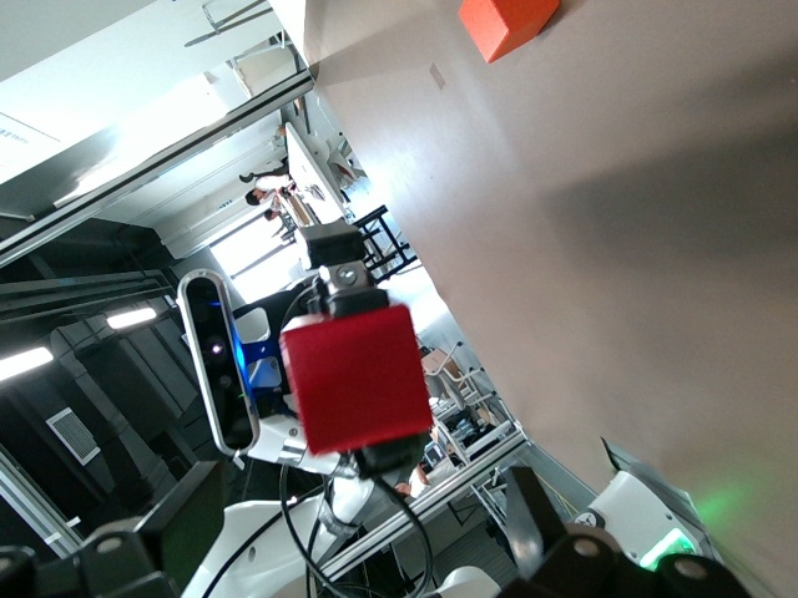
The red block @ x=355, y=374 lies to the gripper's left.
The approach-axis offset between the TCP and the red block @ x=355, y=374 is eleven centimetres.
